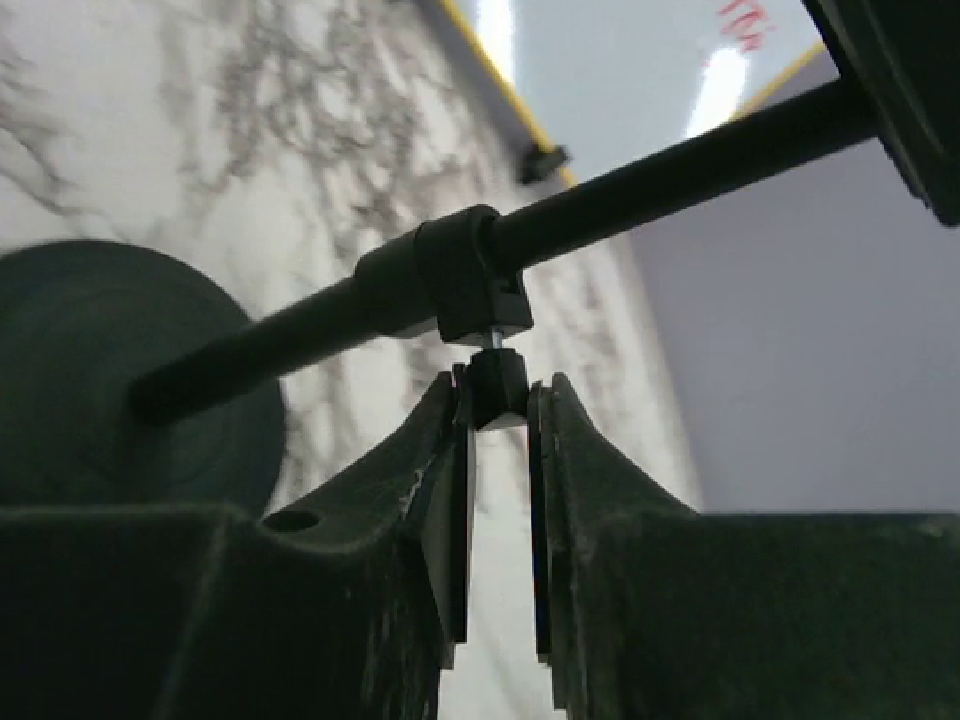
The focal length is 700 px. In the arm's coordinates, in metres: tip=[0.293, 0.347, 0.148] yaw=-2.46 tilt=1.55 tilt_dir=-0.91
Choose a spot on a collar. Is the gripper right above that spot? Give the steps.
Collar: pixel (462, 275)
Where the gripper would land: (508, 390)
Gap right in the picture ≈ -0.027 m
Gap up in the picture ≈ 0.010 m
Picture right, in the arm's axes = (cos(yaw), sin(yaw)) = (cos(-2.46), sin(-2.46)) = (-0.777, -0.630)
Picture up, in the arm's axes = (-sin(yaw), cos(yaw)) = (0.630, -0.777)
Move = gap right * picture right + gap up * picture up = -0.027 * (-0.777, -0.630) + 0.010 * (0.630, -0.777) = (0.027, 0.009) m
Target = tip + move = (0.293, 0.347) + (0.027, 0.009) = (0.320, 0.356) m
Distance to move = sqrt(0.027^2 + 0.009^2) = 0.028 m
Lined up (within 0.02 m)? 0.028 >= 0.02, so no
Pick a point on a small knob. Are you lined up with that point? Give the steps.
Small knob: pixel (492, 387)
Where the gripper would land: (508, 390)
Gap right in the picture ≈ -0.012 m
Gap up in the picture ≈ -0.007 m
Picture right, in the arm's axes = (cos(yaw), sin(yaw)) = (cos(-2.46), sin(-2.46)) = (-0.777, -0.630)
Picture up, in the arm's axes = (-sin(yaw), cos(yaw)) = (0.630, -0.777)
Move = gap right * picture right + gap up * picture up = -0.012 * (-0.777, -0.630) + (-0.007) * (0.630, -0.777) = (0.005, 0.013) m
Target = tip + move = (0.293, 0.347) + (0.005, 0.013) = (0.298, 0.360) m
Distance to move = sqrt(0.005^2 + 0.013^2) = 0.014 m
Lined up (within 0.02 m)? 0.014 < 0.02, so yes
